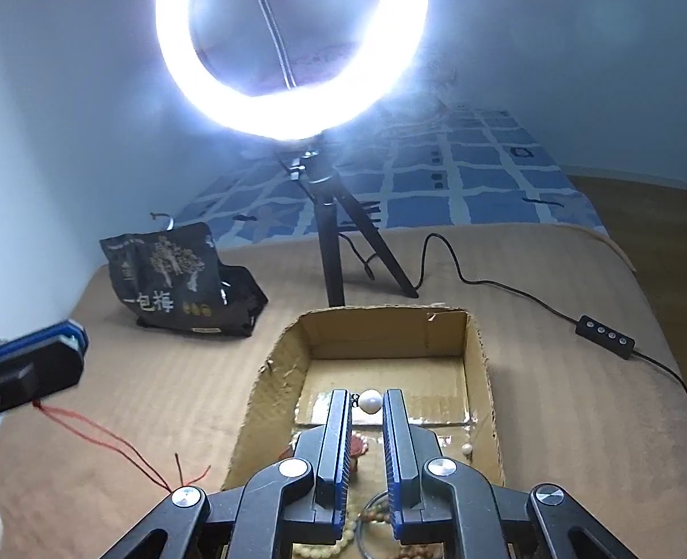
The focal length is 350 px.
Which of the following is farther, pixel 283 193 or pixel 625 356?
pixel 283 193

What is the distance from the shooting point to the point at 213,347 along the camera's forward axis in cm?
40.7

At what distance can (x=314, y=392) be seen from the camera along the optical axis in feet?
1.04

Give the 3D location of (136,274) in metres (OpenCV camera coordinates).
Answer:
(-0.287, -0.013, 0.424)

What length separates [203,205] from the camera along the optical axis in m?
0.90

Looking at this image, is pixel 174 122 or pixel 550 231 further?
pixel 174 122

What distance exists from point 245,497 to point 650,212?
1.63 m

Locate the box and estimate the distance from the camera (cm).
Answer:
[479,364], 24.6 cm

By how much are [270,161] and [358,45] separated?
899 mm

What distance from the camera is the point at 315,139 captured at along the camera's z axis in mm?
302

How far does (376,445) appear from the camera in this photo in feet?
0.86

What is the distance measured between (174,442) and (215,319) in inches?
6.00

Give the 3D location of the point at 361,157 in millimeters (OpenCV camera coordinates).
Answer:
(46, -330, 906)

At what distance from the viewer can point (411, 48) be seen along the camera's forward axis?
0.20m

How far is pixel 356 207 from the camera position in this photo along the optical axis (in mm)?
343

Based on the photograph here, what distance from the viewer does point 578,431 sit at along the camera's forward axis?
0.22 meters

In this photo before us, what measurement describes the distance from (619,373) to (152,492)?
473mm

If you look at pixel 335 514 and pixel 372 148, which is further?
pixel 372 148

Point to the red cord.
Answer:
(107, 445)

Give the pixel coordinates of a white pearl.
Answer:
(371, 402)
